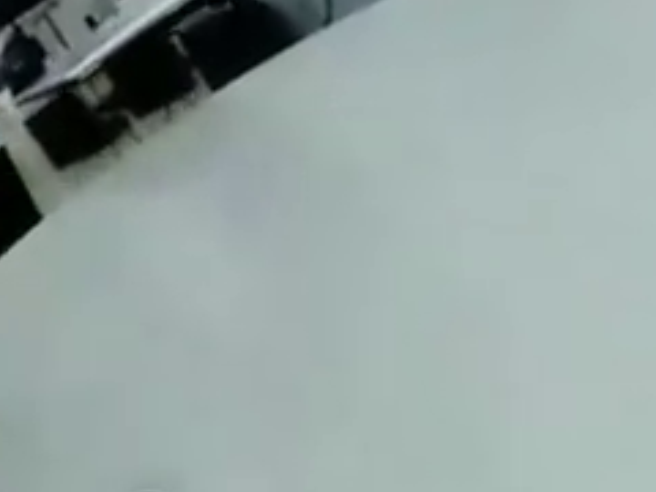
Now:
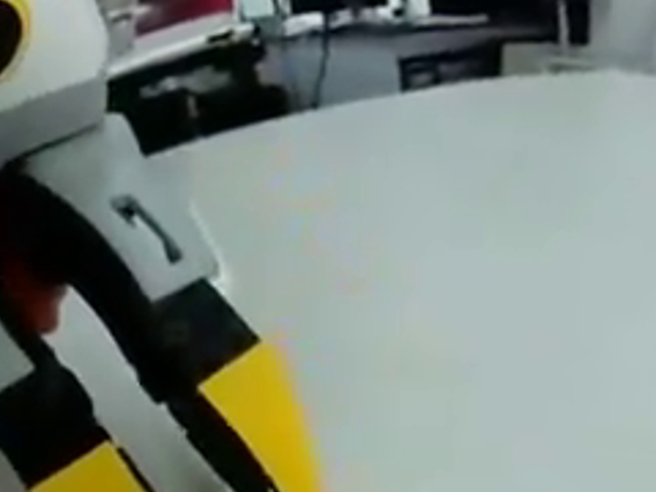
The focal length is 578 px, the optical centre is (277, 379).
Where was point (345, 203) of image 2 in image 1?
[426, 123]
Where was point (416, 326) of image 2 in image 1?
[566, 251]
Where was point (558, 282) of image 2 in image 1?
out of view
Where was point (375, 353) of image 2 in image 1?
[540, 291]
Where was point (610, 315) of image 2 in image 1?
out of view
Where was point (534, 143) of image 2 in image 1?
[576, 15]
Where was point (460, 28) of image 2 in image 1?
out of view
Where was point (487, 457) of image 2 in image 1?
out of view
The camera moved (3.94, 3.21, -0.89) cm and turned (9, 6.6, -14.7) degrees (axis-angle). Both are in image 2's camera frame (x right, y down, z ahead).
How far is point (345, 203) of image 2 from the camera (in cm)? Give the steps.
Same point in image 1: (426, 123)
Lens distortion: too large to triangulate
Depth ≈ 36.1 cm
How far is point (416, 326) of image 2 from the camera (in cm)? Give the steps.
Same point in image 1: (566, 251)
Lens distortion: too large to triangulate
Depth ≈ 23.3 cm
